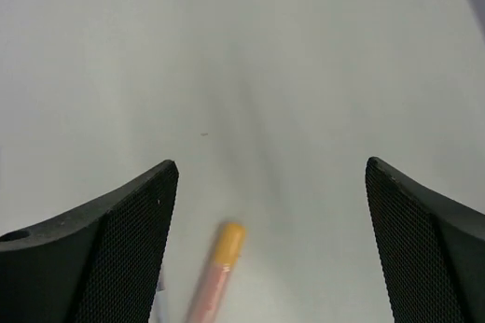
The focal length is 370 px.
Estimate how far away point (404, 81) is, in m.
0.556
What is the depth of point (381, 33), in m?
0.564
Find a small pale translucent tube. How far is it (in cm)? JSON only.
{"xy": [206, 303], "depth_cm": 35.7}
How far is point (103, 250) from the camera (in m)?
0.085
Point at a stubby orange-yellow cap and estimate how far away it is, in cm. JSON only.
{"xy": [231, 239], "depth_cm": 37.6}
